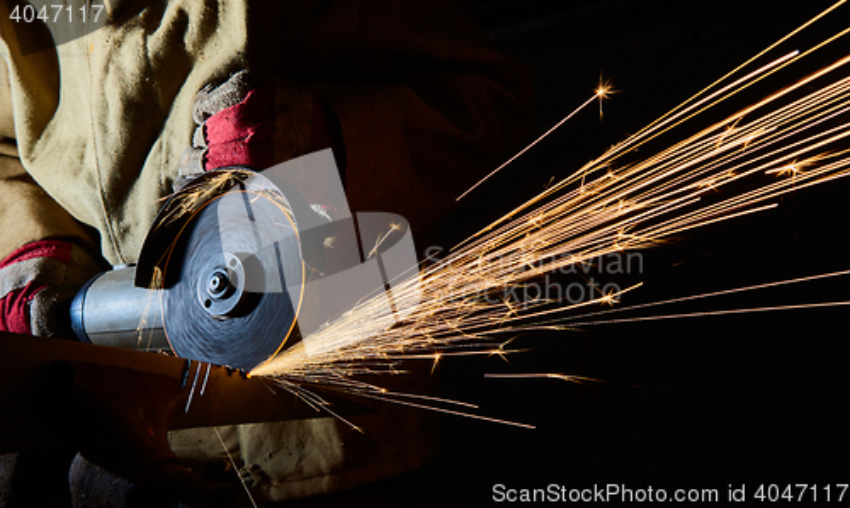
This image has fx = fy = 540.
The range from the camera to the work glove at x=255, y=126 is 533 millimetres.
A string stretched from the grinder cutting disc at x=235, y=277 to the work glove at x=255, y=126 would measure 167 millimetres.
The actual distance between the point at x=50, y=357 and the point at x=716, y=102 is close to 776 millimetres.
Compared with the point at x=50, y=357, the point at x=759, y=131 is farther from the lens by 330 millimetres.
